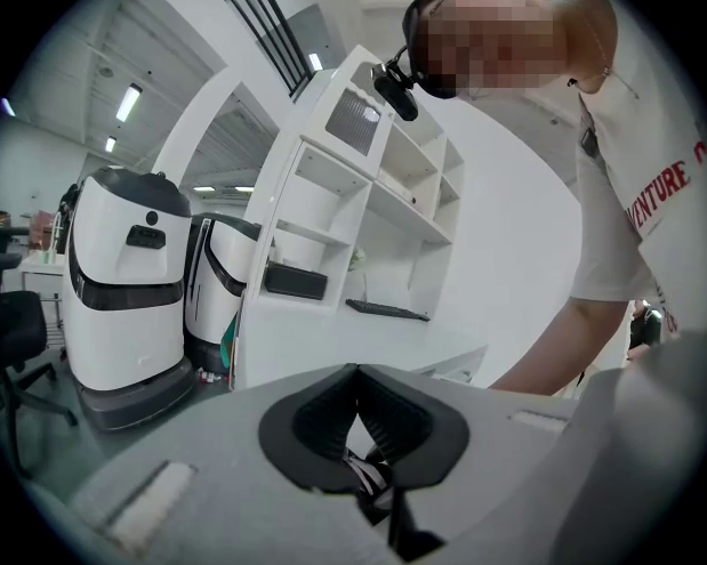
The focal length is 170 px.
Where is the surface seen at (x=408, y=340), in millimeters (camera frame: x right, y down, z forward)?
(161, 171, 478)

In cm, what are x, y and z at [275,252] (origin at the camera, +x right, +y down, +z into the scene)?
(-66.3, -25.5, 138.7)

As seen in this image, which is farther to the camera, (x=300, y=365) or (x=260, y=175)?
(x=260, y=175)

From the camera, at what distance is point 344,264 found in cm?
60.1

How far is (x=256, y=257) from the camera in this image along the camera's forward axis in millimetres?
440

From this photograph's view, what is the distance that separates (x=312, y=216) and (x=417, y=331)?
44.54 inches

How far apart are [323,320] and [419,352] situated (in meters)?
0.268

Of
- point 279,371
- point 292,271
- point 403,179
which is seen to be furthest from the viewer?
point 403,179

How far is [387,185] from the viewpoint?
0.623m

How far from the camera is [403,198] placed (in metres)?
0.682

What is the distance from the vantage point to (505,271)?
0.854 m

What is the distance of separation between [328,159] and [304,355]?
56.4 centimetres

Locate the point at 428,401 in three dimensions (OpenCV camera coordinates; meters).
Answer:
(0.032, 0.051, 0.061)

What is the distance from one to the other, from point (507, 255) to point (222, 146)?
4093mm

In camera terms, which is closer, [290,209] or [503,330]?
[503,330]

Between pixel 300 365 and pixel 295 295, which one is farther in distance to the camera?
pixel 295 295

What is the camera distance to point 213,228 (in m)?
0.881

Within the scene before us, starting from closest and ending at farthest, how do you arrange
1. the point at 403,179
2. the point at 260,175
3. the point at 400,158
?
the point at 400,158, the point at 403,179, the point at 260,175

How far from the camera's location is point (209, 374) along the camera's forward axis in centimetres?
83.0

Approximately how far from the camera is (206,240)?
875mm

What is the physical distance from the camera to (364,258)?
0.694 m

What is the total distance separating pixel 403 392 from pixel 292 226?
0.534 meters

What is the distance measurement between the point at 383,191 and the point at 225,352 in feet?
4.019
